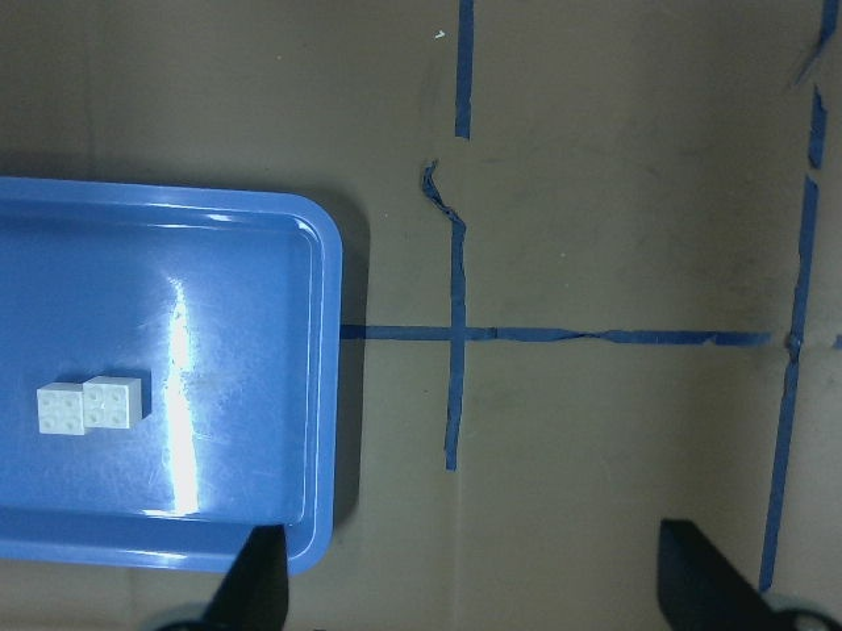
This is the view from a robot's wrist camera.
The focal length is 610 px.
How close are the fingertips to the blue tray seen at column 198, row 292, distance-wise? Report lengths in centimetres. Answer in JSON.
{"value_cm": 32.6}

